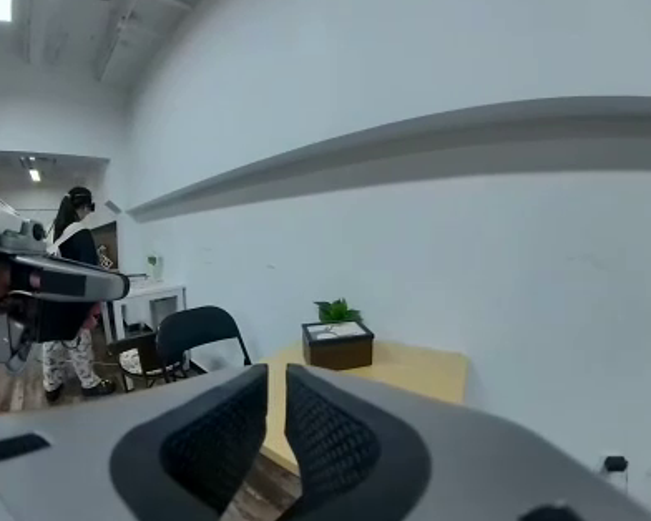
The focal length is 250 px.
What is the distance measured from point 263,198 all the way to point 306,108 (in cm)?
53.3

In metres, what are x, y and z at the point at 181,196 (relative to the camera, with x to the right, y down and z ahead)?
(-1.139, -0.512, 1.753)

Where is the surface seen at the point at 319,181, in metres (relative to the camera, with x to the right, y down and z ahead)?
(-0.020, -0.344, 1.070)

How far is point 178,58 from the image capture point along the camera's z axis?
4.880 ft

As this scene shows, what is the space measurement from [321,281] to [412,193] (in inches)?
20.77

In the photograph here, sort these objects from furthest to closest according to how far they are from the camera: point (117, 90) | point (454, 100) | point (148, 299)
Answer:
point (117, 90) → point (148, 299) → point (454, 100)

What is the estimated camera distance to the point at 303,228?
3.772ft

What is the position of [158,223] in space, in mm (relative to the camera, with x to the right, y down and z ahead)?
(-1634, -360, 2108)

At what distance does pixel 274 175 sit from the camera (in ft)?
3.958

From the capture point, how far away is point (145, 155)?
6.302 feet

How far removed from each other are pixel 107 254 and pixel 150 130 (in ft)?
8.663

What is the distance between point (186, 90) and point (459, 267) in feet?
6.565

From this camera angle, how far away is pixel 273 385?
0.683 meters

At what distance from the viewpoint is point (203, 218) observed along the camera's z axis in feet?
5.313

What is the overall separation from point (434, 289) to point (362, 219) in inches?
14.44

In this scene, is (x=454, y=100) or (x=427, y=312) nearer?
(x=454, y=100)

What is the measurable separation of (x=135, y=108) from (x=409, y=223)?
326.3 cm

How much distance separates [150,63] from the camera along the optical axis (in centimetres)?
185.9

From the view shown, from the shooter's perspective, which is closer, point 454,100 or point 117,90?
point 454,100

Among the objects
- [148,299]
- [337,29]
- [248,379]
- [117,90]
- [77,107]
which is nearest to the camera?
[248,379]

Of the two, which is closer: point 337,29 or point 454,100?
point 454,100

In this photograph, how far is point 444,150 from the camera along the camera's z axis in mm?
791

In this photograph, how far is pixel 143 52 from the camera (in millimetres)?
1759
